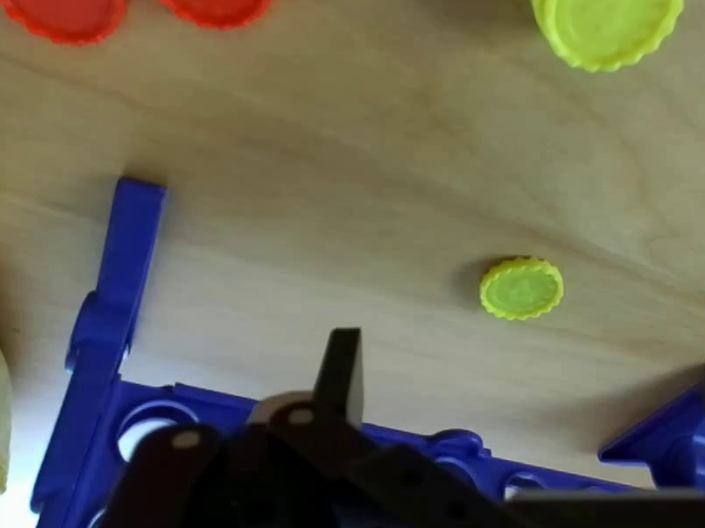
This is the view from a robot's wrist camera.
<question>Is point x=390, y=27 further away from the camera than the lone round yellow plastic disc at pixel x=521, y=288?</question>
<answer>No</answer>
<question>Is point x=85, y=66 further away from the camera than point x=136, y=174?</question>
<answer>No</answer>
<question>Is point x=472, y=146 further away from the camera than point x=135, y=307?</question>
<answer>No</answer>
